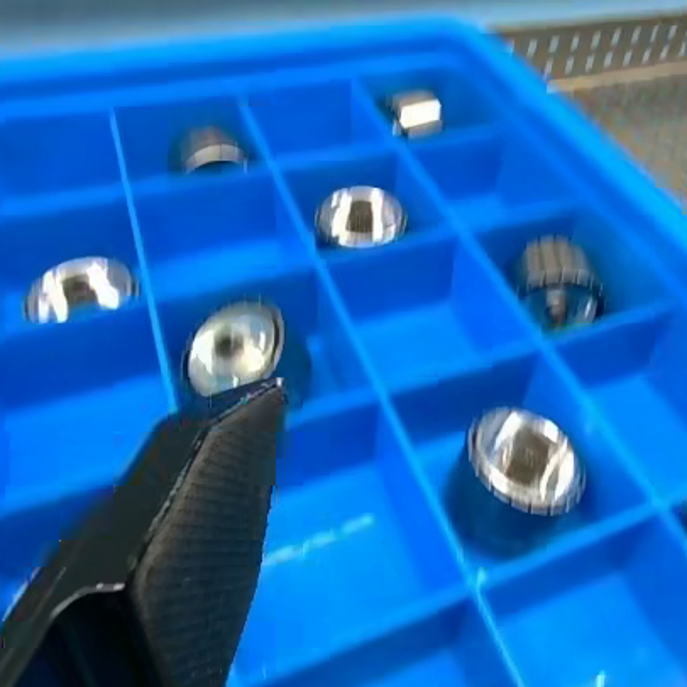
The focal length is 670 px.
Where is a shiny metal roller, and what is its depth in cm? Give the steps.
Pixel: (357, 215)
Edges: (315, 217), (406, 217)
Apparent size = 406 - 315 = 91 px
Actual size ≈ 3.4 cm
Depth = focal length · actual size / apparent size = 670 · 3.4 / 91 = 25.0 cm
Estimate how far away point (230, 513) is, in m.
0.079
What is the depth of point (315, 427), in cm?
18.1
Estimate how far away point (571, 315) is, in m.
0.231
